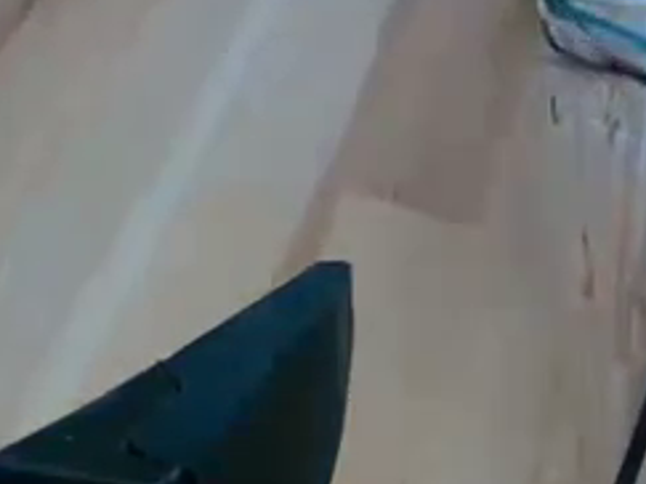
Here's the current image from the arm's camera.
what is distance of pixel [35, 307] to the camera
In millimeters, please.
Answer: 252
what is distance of pixel [352, 408] to the camera
In millimeters, please.
Answer: 241
what is distance of pixel [208, 434] to the camera
In millimeters, please.
Answer: 66
what is distance of pixel [490, 168] to the camera
In millimeters, please.
Answer: 281
